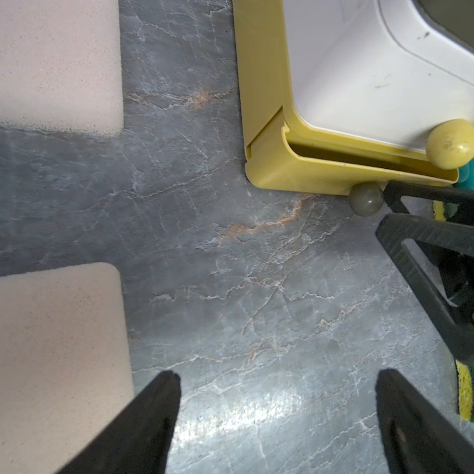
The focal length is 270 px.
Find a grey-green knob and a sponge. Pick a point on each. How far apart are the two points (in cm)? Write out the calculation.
Grey-green knob: at (366, 194), depth ≈ 21.9 cm
Sponge: at (24, 341), depth ≈ 12.4 cm
Offset in the image plane ≈ 20.9 cm
Depth offset = 21.9 − 12.4 = 9.5 cm
Straight-line distance = √(offset in the image plane² + depth offset²) = √(20.9² + 9.5²) = 23.0 cm
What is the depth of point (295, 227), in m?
0.232
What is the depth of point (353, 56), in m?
0.114
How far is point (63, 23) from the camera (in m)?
0.144
